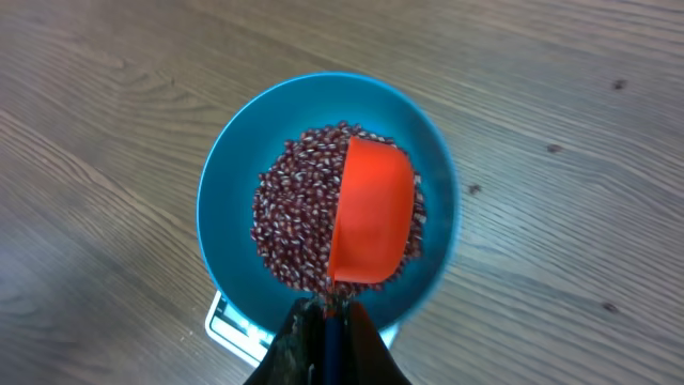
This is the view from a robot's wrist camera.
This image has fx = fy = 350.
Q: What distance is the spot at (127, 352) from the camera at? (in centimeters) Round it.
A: Around 34 centimeters.
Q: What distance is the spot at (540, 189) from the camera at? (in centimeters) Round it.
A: Around 28 centimeters.
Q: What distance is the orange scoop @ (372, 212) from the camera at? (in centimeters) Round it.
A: Around 12 centimeters.
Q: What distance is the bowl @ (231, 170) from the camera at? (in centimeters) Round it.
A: Around 25 centimeters.
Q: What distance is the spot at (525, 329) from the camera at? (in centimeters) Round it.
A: Around 27 centimeters.
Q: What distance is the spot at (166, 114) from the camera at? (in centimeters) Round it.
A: Around 37 centimeters.
